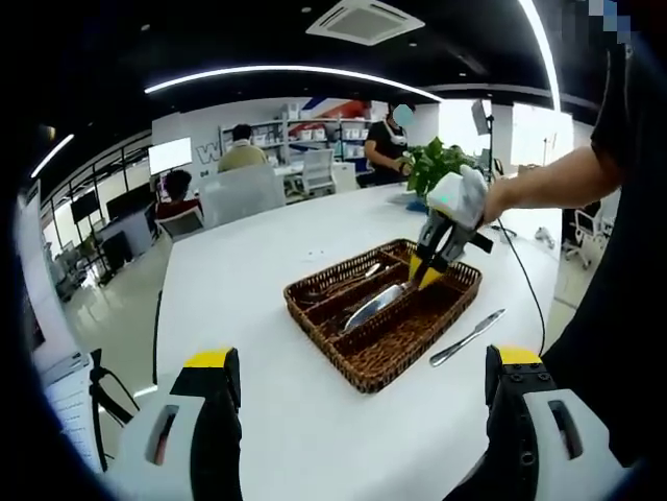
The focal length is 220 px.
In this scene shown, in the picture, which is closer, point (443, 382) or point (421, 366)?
point (443, 382)

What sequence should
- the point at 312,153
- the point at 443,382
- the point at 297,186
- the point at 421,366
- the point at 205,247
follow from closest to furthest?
the point at 443,382 → the point at 421,366 → the point at 205,247 → the point at 312,153 → the point at 297,186

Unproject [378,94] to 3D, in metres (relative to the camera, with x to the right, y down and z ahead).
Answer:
(0.667, -4.248, 4.611)

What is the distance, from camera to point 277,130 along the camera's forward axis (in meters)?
4.18

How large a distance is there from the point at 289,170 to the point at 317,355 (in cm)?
302.5

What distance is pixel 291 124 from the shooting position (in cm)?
421.3

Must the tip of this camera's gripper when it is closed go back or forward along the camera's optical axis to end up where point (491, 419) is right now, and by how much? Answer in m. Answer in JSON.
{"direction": "back", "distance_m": 0.066}

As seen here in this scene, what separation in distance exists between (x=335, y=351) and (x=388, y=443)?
15.2cm

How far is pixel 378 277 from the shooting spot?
0.46 meters

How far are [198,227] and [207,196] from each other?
67.1 cm

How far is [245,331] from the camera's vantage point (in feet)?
1.22

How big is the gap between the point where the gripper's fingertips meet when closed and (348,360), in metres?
0.22

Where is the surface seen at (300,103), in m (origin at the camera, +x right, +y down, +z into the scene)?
(-1.239, -3.577, 4.154)

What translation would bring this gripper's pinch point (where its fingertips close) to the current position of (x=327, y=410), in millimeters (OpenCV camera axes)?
(-33, 160, 122)

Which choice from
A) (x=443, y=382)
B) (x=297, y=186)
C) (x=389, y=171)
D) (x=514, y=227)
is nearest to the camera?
(x=443, y=382)

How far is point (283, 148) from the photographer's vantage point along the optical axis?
4353mm

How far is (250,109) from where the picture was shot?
3.62m

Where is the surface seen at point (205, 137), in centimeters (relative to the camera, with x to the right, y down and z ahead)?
(-310.3, -250.2, 333.9)

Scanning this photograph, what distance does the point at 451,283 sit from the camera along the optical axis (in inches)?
18.65

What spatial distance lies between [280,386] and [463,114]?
6103 millimetres

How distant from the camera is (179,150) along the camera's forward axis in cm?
185.8

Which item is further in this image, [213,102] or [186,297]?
[213,102]

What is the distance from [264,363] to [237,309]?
0.17 metres

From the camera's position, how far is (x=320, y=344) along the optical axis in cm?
32.6

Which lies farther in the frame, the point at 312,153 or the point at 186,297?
the point at 312,153

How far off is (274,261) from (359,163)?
4882 mm

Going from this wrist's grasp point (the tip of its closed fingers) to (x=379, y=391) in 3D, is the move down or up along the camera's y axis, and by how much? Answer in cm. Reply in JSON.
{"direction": "down", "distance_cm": 14.3}
